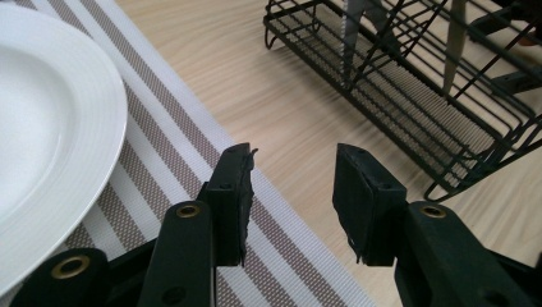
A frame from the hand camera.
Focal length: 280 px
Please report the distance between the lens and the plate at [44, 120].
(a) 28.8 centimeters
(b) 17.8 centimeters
(b) 17.8 centimeters
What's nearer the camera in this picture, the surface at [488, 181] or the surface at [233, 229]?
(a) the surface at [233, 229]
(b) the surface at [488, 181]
(a) the surface at [233, 229]
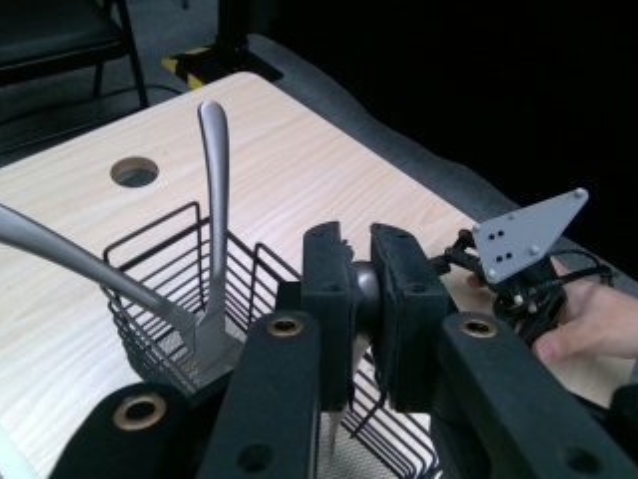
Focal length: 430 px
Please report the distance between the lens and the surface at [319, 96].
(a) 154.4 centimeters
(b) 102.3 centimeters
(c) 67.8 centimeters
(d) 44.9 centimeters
(a) 154.4 centimeters
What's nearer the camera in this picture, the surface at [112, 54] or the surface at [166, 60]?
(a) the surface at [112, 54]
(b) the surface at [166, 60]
(a) the surface at [112, 54]
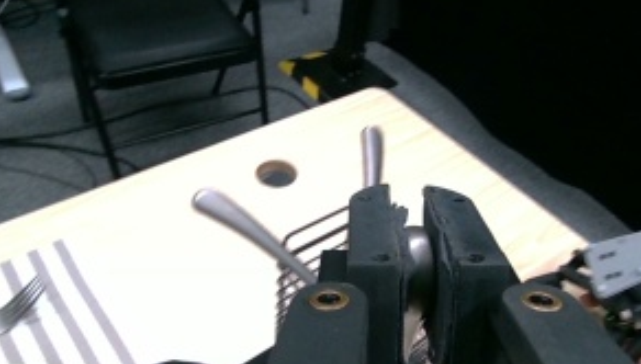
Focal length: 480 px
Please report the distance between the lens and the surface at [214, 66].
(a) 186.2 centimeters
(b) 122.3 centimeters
(b) 122.3 centimeters
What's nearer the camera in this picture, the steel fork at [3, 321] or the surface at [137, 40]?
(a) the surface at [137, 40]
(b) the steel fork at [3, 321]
(b) the steel fork at [3, 321]
